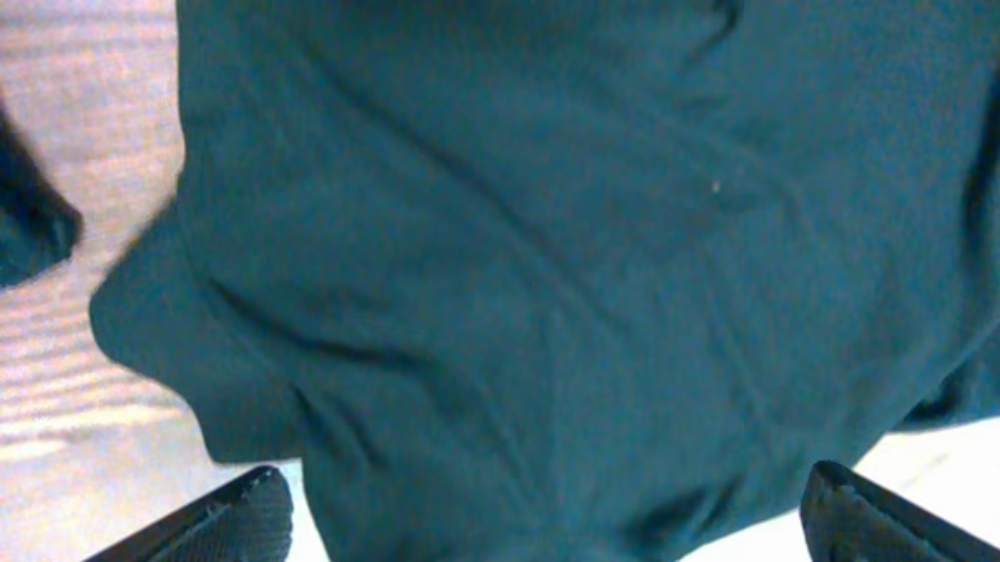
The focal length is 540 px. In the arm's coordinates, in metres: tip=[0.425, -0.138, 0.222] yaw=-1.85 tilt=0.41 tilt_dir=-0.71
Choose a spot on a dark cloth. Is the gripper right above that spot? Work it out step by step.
Dark cloth: pixel (582, 255)
Spot straight below the gripper: (465, 326)
Error right in the picture ~ 0.070 m
Error up in the picture ~ 0.042 m
Picture right, in the arm's axes = (cos(yaw), sin(yaw)) = (cos(-1.85), sin(-1.85)) = (-0.276, -0.961)
Picture up, in the arm's axes = (-sin(yaw), cos(yaw)) = (0.961, -0.276)
Move = error right * picture right + error up * picture up = 0.070 * (-0.276, -0.961) + 0.042 * (0.961, -0.276) = (0.021, -0.079) m
Target = tip + move = (0.425, -0.138) + (0.021, -0.079) = (0.446, -0.217) m
Distance to move = sqrt(0.021**2 + (-0.079)**2) = 0.082 m
Lined up (within 0.02 m)? 0.082 >= 0.02, so no
